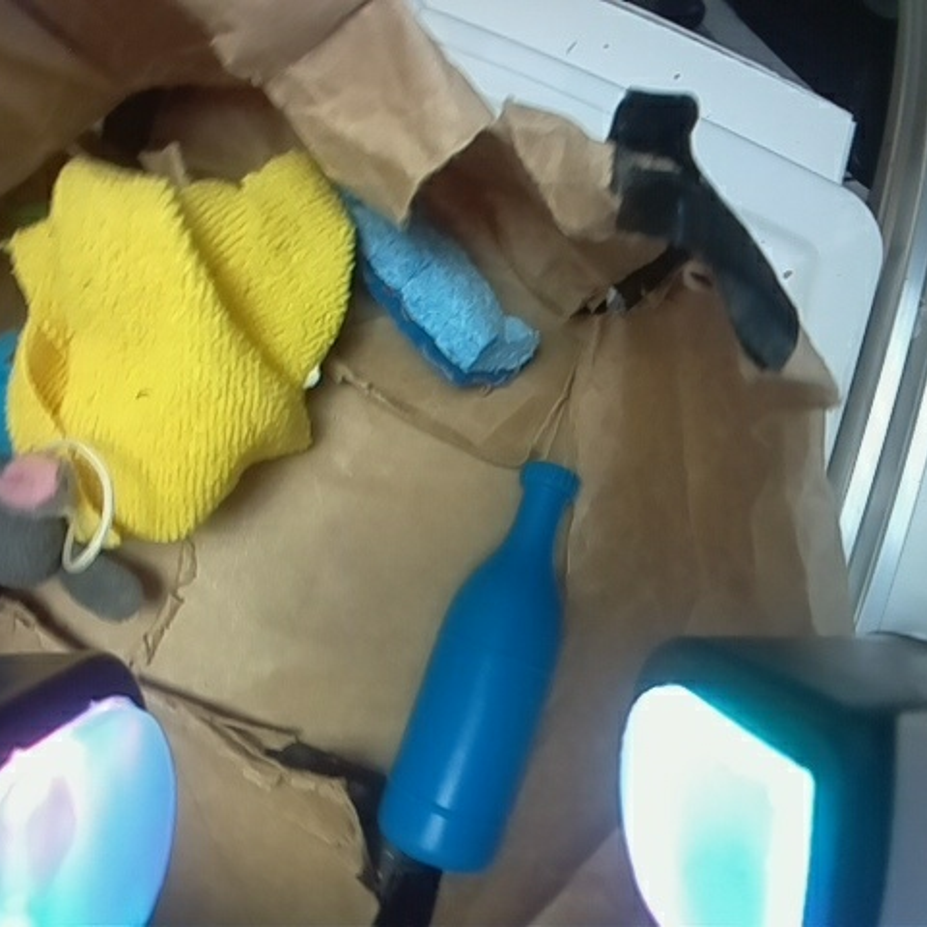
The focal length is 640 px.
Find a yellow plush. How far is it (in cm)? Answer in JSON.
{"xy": [170, 329], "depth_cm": 14.0}
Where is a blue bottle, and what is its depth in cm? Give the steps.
Position in the image: (483, 686)
Edge pixels: (427, 862), (558, 466)
Apparent span = sqrt((558 - 427)**2 + (862 - 466)**2) = 417 px
Physical span ~ 10.9 cm
Distance from the camera = focal length * physical span / apparent span = 640 * 10.9 / 417 = 16.7 cm
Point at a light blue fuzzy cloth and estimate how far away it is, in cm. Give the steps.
Position in the image: (441, 300)
Edge pixels: (343, 192), (510, 378)
Apparent span = sqrt((510 - 343)**2 + (378 - 192)**2) = 250 px
Physical span ~ 7.0 cm
Distance from the camera = focal length * physical span / apparent span = 640 * 7.0 / 250 = 17.9 cm
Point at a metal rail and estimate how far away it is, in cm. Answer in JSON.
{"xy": [924, 290], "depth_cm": 20.8}
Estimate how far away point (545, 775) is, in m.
0.166
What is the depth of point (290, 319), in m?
0.164
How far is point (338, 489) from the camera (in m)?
0.192
